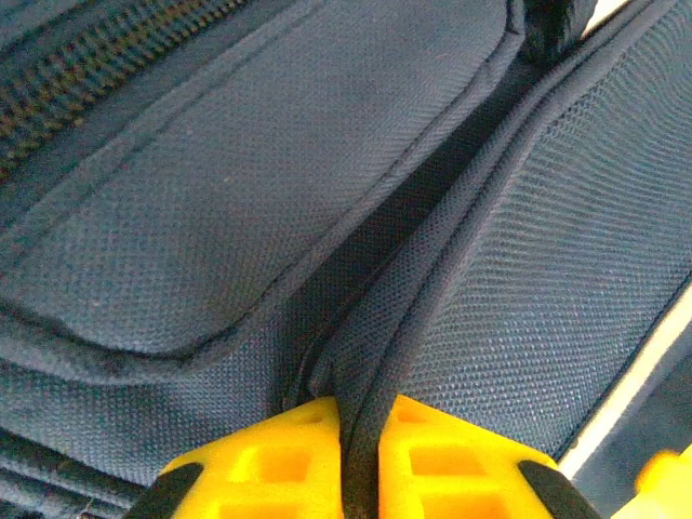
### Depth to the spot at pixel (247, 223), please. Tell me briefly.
Close to 8 cm.

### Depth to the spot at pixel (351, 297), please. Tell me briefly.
Close to 10 cm.

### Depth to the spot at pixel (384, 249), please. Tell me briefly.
Close to 10 cm.

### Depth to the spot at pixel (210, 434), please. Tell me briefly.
Close to 9 cm.

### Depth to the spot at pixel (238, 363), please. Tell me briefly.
Close to 9 cm.

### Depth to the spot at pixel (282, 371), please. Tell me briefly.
Close to 9 cm.

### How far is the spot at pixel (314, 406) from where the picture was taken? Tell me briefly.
Around 8 cm.

